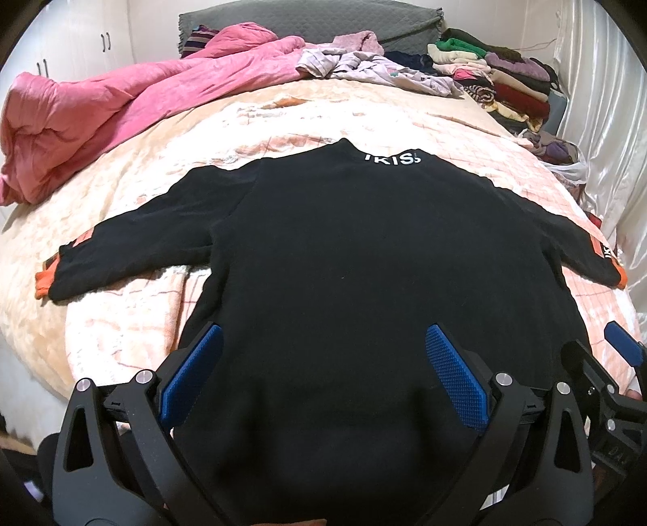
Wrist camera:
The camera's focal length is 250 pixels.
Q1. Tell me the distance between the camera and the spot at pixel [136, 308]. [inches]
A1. 7.2 inches.

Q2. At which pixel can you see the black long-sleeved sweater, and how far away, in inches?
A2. [344, 251], 8.6 inches

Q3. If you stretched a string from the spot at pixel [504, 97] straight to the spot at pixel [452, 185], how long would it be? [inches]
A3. 64.8 inches.

